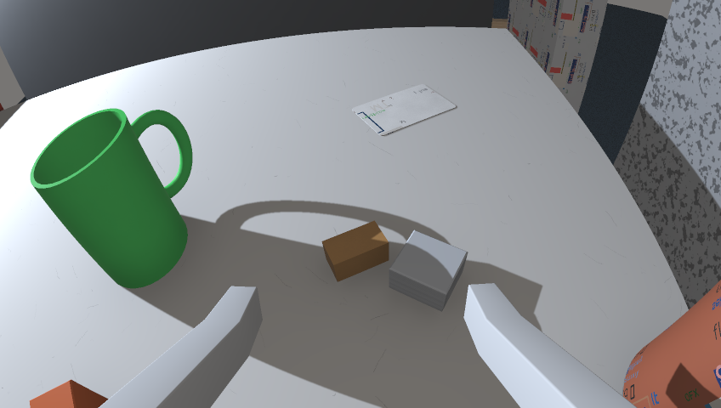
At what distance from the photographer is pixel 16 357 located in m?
0.177

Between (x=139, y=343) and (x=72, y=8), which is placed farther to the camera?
(x=72, y=8)

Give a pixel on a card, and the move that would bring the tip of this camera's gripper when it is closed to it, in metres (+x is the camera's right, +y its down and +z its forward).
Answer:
[402, 109], offset (0.039, -0.120, 0.227)

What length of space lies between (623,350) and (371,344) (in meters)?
0.150

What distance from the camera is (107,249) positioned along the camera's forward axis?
18.8 cm

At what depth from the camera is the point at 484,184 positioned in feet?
0.869

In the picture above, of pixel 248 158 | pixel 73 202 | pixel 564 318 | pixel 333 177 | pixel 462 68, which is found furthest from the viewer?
pixel 462 68

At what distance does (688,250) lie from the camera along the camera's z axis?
45.6 centimetres

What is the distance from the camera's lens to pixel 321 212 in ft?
0.842

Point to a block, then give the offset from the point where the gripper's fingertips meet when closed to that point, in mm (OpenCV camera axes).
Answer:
(356,251), offset (-3, -4, 100)

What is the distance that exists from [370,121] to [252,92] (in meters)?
0.150

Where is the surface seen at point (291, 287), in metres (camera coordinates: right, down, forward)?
(-0.042, 0.051, 0.217)

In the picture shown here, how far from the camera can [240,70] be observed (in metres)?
0.432

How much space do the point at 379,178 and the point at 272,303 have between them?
0.399 feet

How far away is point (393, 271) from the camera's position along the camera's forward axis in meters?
0.197

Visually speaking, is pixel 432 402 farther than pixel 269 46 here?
No

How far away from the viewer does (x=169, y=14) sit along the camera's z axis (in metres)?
0.543

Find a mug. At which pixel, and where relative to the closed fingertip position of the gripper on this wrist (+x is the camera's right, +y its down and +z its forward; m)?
(116, 194), offset (-0.137, -0.036, 0.066)

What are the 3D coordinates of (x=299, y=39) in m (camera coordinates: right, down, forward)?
(-0.086, -0.233, 0.483)

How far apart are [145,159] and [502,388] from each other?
0.244 metres
